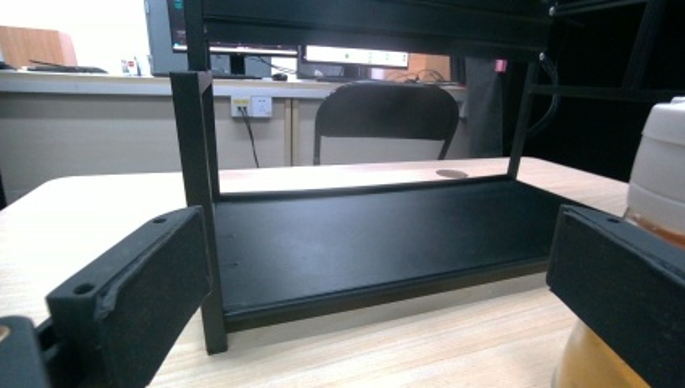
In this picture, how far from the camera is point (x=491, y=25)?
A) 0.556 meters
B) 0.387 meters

B

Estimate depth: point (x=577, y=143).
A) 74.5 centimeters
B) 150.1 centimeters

B

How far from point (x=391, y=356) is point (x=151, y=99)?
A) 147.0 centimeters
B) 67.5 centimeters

A

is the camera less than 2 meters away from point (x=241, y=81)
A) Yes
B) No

A

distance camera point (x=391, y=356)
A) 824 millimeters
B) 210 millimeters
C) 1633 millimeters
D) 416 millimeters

B

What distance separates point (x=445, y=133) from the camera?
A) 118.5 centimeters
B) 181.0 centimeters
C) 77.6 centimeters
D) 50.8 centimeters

A

